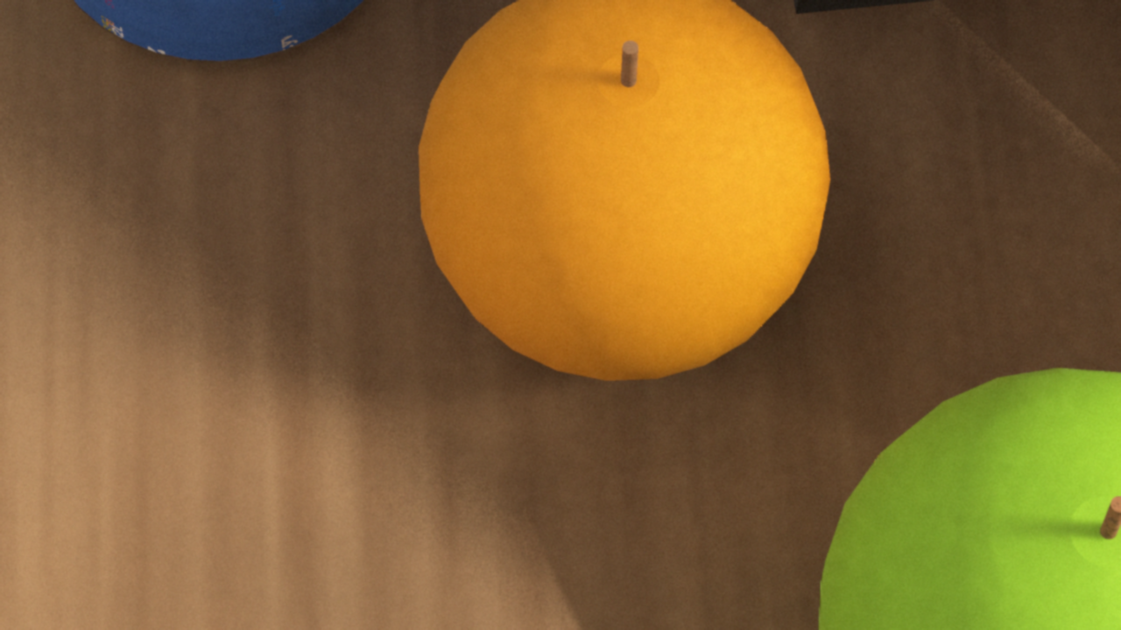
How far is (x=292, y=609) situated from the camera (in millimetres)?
565

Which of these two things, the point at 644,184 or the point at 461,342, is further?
the point at 461,342

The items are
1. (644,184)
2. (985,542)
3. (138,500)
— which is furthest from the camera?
(138,500)

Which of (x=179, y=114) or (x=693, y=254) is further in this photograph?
(x=179, y=114)

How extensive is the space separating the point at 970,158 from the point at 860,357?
0.146ft

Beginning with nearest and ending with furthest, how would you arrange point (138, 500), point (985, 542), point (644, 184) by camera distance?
point (985, 542) → point (644, 184) → point (138, 500)

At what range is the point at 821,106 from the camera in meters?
0.608

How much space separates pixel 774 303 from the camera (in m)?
0.557

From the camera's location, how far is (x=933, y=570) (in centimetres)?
49.9

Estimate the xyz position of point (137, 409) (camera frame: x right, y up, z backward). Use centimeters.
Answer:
(-7.2, -1.6, -58.1)

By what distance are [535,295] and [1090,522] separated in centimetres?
10.0

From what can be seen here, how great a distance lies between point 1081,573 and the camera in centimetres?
49.2

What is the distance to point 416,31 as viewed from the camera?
2.015ft

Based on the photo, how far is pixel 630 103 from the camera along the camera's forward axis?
1.758ft

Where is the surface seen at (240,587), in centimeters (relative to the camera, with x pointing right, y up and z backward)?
(-5.3, -4.5, -56.6)

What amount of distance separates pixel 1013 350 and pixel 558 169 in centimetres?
9.8

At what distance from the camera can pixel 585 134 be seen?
53.5cm

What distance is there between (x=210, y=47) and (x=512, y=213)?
8.9 centimetres

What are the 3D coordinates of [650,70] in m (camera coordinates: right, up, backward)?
(0.014, 0.039, -0.539)

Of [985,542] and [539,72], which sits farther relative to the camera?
[539,72]

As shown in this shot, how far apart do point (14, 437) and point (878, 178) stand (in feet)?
0.515

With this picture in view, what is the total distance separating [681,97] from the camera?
0.537m

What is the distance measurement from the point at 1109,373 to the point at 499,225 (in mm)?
98
